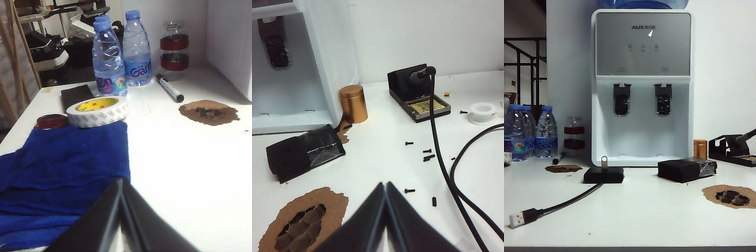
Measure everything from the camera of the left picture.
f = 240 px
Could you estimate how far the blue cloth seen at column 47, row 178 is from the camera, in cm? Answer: 31.8 cm
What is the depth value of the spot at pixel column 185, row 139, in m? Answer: 0.380 m
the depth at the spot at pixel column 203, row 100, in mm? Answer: 479 mm
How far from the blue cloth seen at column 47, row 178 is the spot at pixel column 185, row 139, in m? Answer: 0.214 m
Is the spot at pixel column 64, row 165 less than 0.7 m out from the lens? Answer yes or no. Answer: Yes
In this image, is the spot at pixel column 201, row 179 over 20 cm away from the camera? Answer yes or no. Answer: Yes
